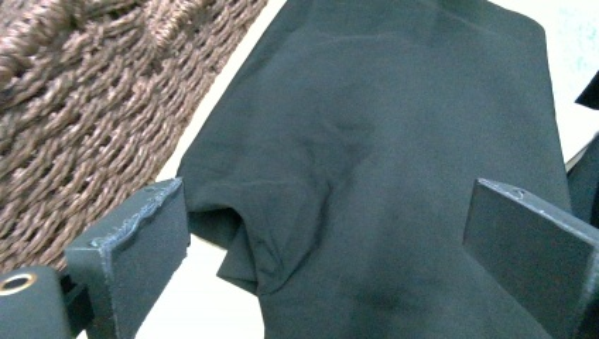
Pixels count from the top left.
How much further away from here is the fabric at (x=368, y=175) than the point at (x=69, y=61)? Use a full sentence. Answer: Behind the point at (x=69, y=61), at a greater camera distance, sits the fabric at (x=368, y=175), by 40mm.
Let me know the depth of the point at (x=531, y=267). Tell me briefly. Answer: The camera is separated from the point at (x=531, y=267) by 72mm.
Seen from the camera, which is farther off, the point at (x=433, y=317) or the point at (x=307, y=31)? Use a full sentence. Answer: Between the point at (x=433, y=317) and the point at (x=307, y=31), the object deeper in the scene is the point at (x=307, y=31).
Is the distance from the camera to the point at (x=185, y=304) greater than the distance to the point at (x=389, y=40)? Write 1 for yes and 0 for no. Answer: 0
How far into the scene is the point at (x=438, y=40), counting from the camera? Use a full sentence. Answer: Seen from the camera, the point at (x=438, y=40) lies at a depth of 217mm.
